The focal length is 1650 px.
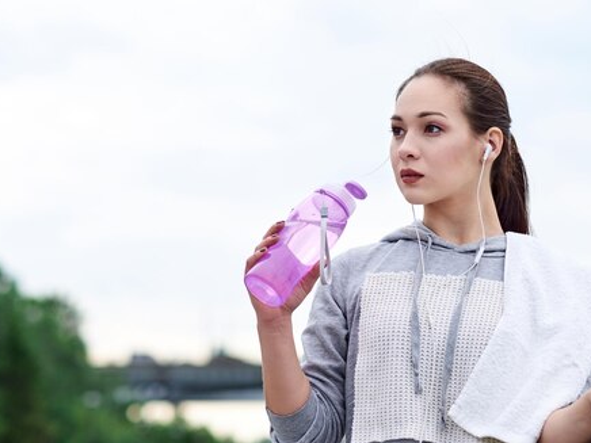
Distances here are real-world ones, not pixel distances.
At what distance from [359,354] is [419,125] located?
0.46 metres

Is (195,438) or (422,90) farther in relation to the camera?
(195,438)

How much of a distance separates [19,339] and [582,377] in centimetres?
5901

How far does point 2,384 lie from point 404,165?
5924 cm

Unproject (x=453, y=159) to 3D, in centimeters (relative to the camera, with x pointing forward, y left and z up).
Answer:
(321, -31, 12)

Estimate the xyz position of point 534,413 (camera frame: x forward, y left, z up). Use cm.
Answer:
(291, -42, -34)

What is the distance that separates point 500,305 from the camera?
3096mm

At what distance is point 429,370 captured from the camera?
3073mm

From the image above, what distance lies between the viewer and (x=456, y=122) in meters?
3.23

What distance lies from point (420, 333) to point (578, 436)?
42cm

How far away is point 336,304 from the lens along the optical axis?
10.9 feet

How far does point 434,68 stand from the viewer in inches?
131

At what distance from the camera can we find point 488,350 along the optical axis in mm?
2970

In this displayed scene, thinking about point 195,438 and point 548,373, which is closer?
point 548,373

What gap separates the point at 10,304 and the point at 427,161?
71292 mm

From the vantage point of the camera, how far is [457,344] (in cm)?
306

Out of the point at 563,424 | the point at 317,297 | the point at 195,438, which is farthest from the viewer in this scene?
the point at 195,438

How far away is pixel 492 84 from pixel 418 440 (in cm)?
75

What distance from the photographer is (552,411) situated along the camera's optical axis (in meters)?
2.91

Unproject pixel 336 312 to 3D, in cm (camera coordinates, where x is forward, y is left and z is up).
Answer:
(330, -8, -18)

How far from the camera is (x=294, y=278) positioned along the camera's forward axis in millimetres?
3102

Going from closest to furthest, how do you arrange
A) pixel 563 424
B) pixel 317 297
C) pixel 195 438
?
pixel 563 424, pixel 317 297, pixel 195 438

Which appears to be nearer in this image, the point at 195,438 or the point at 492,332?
the point at 492,332
